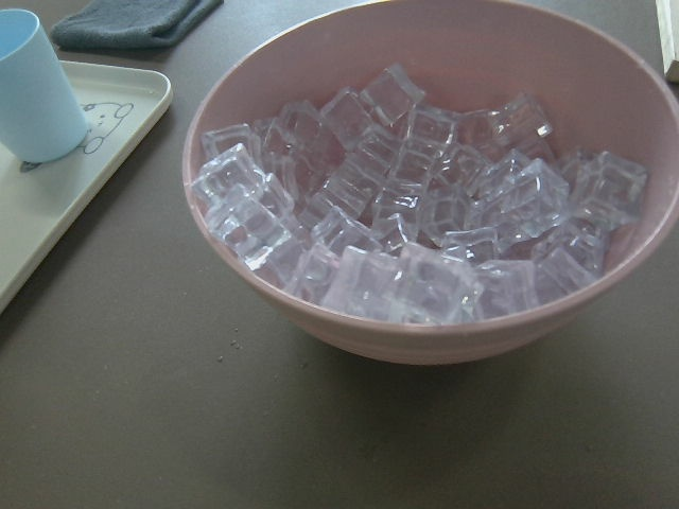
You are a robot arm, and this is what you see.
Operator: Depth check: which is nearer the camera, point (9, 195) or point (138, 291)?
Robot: Point (138, 291).
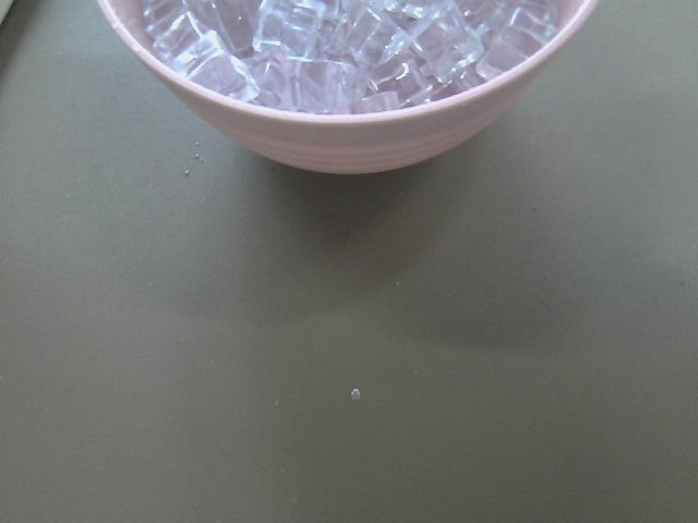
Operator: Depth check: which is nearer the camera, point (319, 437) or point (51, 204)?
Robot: Point (319, 437).
